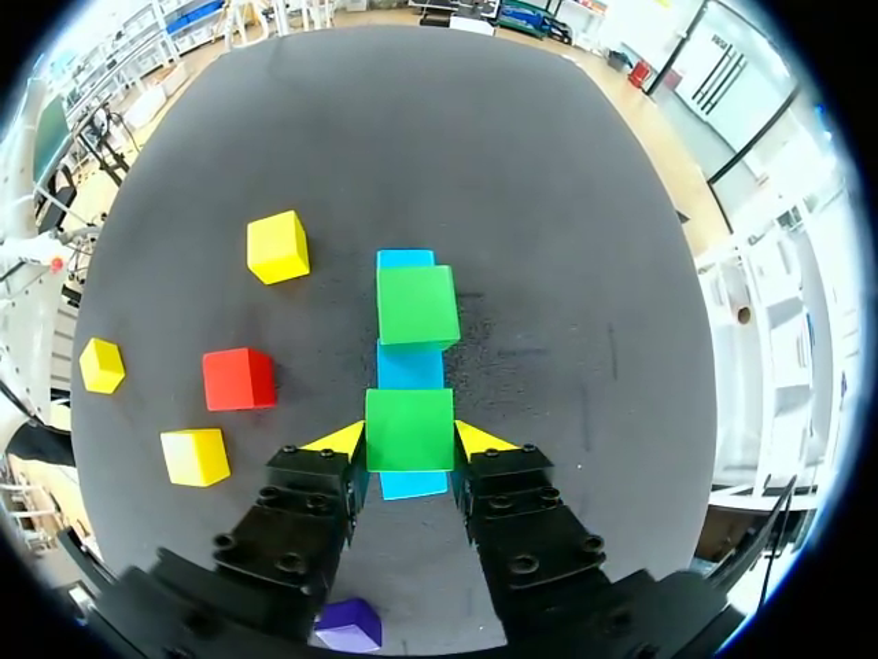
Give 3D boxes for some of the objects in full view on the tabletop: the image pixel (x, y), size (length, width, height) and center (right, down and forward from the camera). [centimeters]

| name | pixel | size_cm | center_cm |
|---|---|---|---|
| red cube | [235, 379] | [3.6, 3.0, 3.0] | [-10.4, 2.9, 12.8] |
| yellow cube | [276, 245] | [3.4, 3.4, 2.8] | [-9.1, -4.5, 14.8] |

